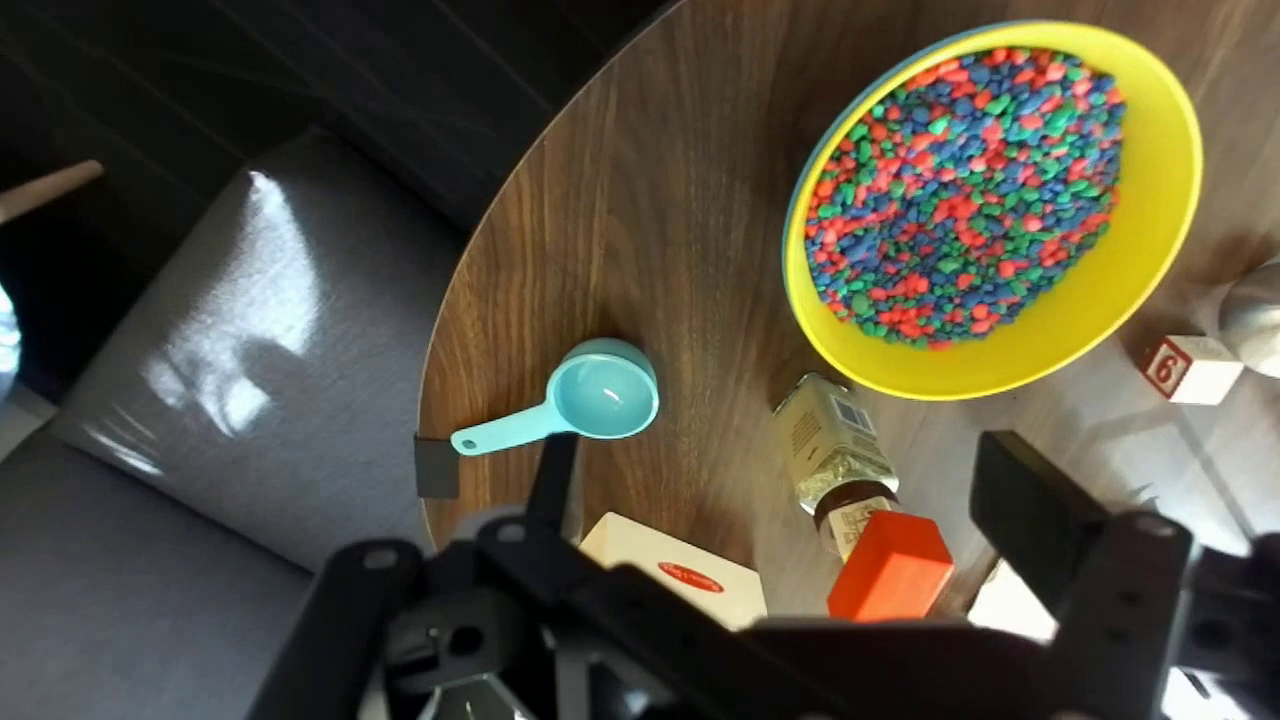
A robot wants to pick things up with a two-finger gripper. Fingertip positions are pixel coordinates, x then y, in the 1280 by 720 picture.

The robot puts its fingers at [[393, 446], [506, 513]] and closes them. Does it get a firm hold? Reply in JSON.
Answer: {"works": false, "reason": "misses"}

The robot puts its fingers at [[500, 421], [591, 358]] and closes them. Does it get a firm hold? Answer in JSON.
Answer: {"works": false, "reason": "too_narrow"}

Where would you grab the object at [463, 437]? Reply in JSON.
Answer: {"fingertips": [[516, 343], [571, 433]]}

